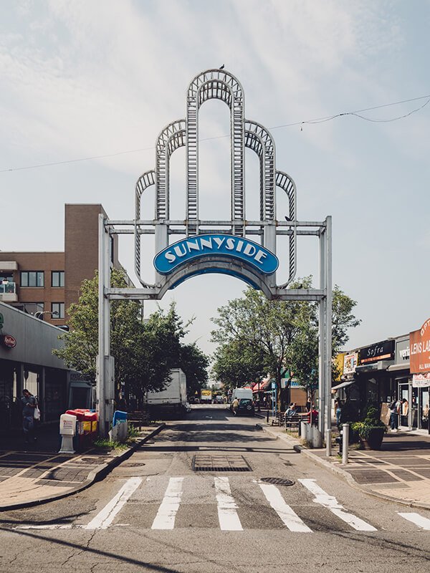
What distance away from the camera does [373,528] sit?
32.2 ft

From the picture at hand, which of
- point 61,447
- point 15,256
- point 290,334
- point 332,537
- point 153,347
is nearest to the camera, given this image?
point 332,537

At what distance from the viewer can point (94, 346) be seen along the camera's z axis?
2912 cm

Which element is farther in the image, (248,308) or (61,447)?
(248,308)

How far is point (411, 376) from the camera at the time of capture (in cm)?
3127

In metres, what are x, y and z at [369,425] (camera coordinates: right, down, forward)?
(4.90, 4.43, 20.61)

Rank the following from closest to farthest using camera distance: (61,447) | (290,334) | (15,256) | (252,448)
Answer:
(61,447), (252,448), (290,334), (15,256)

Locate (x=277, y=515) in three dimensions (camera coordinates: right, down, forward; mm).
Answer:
(1038, 3790, 10742)

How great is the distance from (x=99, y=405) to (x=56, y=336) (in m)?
12.3

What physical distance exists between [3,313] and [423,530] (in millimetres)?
18886

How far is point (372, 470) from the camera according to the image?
15789 mm

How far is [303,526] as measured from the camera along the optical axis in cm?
987

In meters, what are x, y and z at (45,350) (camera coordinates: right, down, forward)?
(-8.27, 3.13, 31.67)

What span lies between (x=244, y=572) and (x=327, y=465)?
10040 mm

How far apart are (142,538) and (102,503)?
3.12 meters

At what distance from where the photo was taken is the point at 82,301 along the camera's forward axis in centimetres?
3002

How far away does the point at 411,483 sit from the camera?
13.9 metres

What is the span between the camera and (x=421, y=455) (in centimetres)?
1936

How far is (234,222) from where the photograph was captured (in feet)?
76.7

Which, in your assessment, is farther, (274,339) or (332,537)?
(274,339)

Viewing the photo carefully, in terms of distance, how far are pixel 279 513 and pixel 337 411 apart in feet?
85.6

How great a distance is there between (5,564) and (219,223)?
55.7ft

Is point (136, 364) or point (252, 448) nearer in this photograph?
point (252, 448)
